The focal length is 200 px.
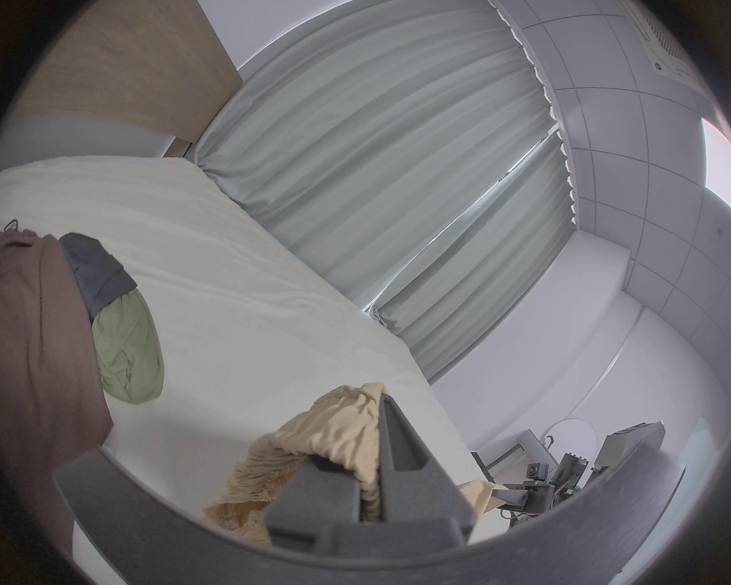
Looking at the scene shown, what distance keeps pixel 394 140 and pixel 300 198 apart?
0.62 meters

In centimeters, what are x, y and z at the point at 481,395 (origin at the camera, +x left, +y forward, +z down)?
(-117.9, 168.6, 103.8)

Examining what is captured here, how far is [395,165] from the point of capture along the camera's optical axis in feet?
3.27

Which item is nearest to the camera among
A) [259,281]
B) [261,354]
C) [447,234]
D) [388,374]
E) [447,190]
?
[261,354]

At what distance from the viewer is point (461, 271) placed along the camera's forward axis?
1.44 metres

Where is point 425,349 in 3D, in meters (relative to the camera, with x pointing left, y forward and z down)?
(-0.558, 1.757, 0.524)

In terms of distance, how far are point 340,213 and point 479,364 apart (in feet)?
6.51

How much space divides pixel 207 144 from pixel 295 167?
0.49m

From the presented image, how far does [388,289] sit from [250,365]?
1.16m

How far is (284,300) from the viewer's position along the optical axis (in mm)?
617

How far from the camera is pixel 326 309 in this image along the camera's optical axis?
2.826 ft

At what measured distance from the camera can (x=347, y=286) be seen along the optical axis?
130.5 centimetres

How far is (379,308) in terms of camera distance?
1484mm

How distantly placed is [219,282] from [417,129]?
121.1cm

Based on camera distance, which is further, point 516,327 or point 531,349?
point 516,327

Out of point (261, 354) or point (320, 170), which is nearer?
point (261, 354)

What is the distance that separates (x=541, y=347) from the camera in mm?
1517

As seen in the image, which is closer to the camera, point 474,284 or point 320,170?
point 320,170

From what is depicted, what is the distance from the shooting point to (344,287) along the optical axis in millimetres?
1305

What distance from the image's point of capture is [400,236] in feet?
4.00

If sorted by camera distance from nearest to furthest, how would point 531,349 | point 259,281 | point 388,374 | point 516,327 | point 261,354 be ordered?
1. point 261,354
2. point 259,281
3. point 388,374
4. point 531,349
5. point 516,327

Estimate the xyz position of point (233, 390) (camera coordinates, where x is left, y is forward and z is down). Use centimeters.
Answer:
(21.4, 26.3, 15.8)

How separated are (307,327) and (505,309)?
82.96 inches
